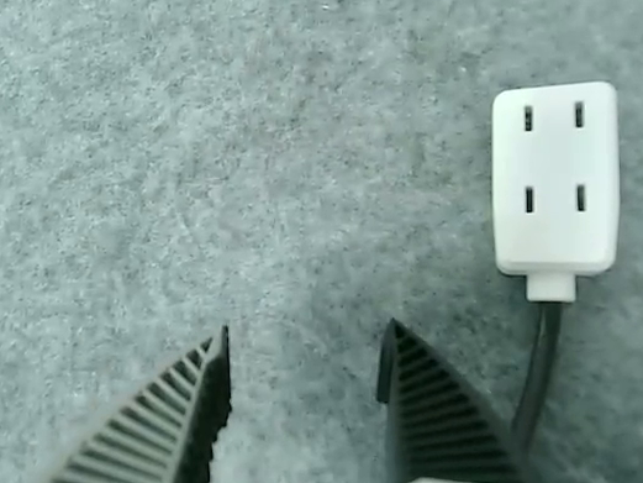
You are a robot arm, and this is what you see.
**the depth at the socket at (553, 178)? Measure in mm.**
143

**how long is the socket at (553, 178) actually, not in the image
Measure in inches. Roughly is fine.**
2

